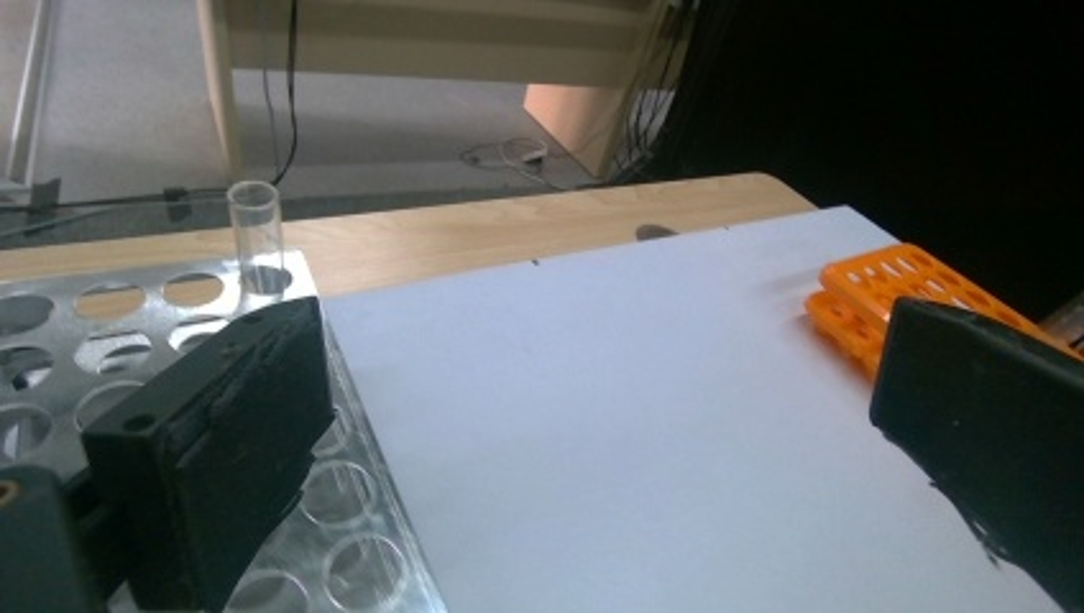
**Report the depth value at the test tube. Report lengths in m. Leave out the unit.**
0.182

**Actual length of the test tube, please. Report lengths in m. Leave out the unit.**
0.039

